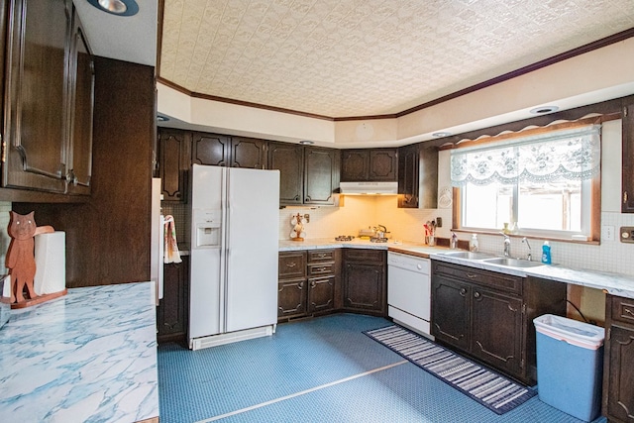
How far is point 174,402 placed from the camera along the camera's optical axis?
7.32ft

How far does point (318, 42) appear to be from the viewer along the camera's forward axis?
2.20 m

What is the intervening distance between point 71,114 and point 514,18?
7.74 ft

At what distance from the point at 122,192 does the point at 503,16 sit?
8.12 feet

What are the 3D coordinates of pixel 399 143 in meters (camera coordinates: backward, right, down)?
(-3.96, 1.03, -0.85)

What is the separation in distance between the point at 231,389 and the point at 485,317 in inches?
85.4

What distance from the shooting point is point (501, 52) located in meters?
2.30

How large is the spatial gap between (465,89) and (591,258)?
1.79m

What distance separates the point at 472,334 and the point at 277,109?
10.00 feet

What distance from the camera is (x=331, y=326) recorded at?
3.68 metres

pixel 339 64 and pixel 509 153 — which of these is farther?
pixel 509 153

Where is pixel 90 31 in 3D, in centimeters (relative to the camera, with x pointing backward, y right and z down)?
(-154, -110, -87)

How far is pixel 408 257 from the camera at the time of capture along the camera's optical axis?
3553 mm

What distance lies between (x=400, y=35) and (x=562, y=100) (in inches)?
51.8

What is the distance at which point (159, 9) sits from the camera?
5.75 feet

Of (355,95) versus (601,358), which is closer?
(601,358)

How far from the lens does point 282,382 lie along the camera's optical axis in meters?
2.51

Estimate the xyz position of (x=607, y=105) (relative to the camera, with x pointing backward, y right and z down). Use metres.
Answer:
(-2.33, 2.12, -0.77)

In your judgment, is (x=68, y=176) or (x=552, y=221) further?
(x=552, y=221)

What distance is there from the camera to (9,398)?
0.76 meters

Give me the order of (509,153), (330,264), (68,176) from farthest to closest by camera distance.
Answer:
(330,264) → (509,153) → (68,176)

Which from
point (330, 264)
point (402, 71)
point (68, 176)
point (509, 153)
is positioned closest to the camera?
point (68, 176)

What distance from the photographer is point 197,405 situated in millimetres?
2209
